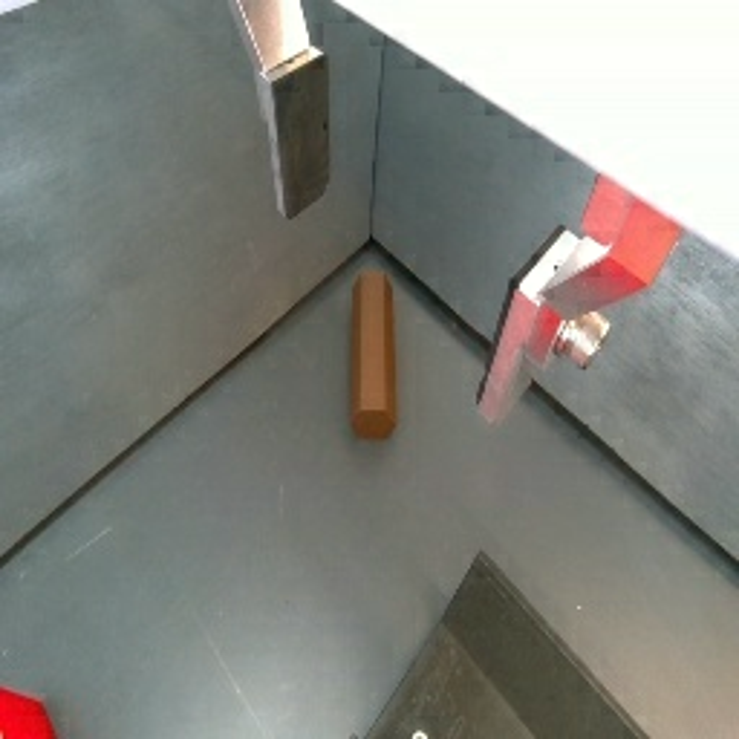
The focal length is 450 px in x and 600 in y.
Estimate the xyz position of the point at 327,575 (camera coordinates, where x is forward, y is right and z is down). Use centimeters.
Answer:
(28.0, -2.1, 9.5)

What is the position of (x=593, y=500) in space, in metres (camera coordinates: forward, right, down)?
(0.304, 0.157, 0.065)

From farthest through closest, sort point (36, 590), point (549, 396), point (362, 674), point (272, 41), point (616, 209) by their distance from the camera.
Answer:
point (549, 396) → point (36, 590) → point (362, 674) → point (272, 41) → point (616, 209)

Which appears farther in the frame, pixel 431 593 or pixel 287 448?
pixel 287 448

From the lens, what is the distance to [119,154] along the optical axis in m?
0.302

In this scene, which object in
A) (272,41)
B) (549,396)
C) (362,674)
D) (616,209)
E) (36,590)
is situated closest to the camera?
(616,209)

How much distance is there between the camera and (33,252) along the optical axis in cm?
27.9

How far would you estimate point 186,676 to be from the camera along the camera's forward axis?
254 mm

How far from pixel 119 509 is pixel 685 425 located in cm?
37.3

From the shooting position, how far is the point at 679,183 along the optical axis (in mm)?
63

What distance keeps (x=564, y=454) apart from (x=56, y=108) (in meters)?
0.379

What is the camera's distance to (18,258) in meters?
0.276

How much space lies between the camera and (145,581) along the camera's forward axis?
0.278 metres

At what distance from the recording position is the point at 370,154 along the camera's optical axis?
1.327 feet

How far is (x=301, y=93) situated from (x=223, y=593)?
22.6cm

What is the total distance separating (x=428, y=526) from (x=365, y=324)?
11.7 centimetres

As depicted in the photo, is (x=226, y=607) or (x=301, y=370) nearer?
(x=226, y=607)

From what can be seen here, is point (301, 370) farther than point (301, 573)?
Yes

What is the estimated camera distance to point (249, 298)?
35.2 centimetres

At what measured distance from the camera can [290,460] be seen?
317 mm

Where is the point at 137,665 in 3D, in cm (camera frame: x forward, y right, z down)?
(25.6, -12.8, 12.6)

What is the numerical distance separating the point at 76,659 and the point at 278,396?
0.563ft

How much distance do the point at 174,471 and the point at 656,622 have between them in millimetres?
315
